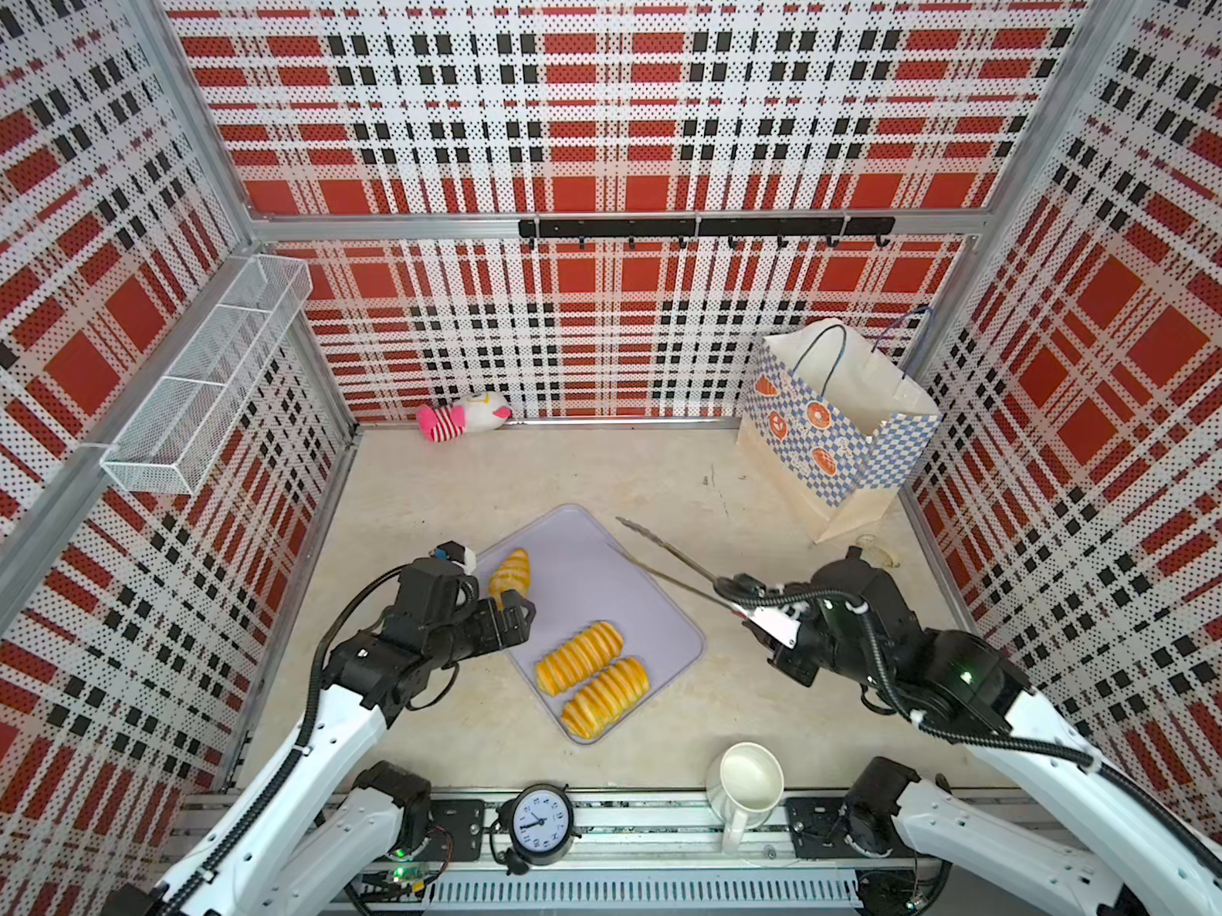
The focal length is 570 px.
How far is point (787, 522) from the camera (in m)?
1.079
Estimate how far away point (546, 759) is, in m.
0.813
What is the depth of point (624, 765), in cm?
80.6
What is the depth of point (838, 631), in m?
0.528
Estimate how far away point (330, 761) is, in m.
0.473
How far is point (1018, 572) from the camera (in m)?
0.885
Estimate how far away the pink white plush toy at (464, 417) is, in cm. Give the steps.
Edges: (418, 427), (510, 407)
Physical size ≈ 18.7 cm
Size in pixels = √((510 - 418)² + (427 - 407)²) = 94 px
Depth = focal length × physical size / size in pixels = 570 × 18.7 / 94 = 113.4 cm
